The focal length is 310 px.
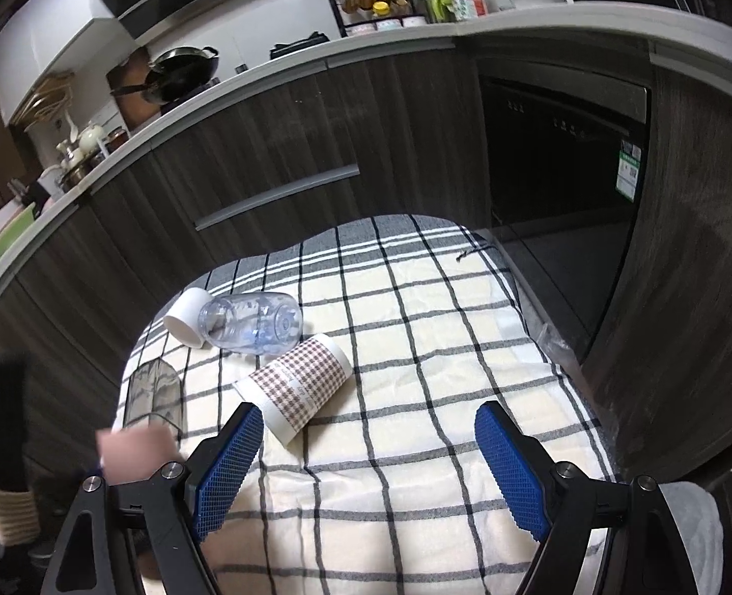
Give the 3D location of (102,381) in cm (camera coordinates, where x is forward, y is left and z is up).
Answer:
(76.0, 90.4, -26.4)

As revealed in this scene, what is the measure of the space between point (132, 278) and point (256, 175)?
27.41 inches

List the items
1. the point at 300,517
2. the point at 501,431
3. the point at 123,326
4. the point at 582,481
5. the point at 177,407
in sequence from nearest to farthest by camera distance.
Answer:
1. the point at 582,481
2. the point at 501,431
3. the point at 300,517
4. the point at 177,407
5. the point at 123,326

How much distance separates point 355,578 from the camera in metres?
0.161

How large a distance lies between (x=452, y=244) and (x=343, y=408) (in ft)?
0.861

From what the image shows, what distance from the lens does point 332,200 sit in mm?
974

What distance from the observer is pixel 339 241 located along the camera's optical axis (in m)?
0.486

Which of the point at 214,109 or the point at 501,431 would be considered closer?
the point at 501,431

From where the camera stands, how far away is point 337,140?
0.845 m

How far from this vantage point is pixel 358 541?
184mm

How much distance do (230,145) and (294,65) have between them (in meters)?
0.307

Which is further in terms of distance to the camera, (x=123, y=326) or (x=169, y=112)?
(x=123, y=326)

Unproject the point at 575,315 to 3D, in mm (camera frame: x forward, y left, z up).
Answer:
(595, -472, -31)

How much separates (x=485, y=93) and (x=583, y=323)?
2.132ft

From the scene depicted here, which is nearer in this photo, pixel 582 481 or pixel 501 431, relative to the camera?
pixel 582 481

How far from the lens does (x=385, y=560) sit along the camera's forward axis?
0.168m

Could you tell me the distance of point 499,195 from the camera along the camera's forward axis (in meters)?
0.887

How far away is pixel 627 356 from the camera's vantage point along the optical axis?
1.349 ft

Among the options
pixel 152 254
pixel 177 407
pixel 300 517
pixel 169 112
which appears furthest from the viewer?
pixel 152 254

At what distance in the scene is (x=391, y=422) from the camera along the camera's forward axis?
256 mm

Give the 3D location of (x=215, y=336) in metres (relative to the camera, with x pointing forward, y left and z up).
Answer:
(0.351, 0.185, -0.045)

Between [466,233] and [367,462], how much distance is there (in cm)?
33.0

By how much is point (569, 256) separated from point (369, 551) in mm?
649
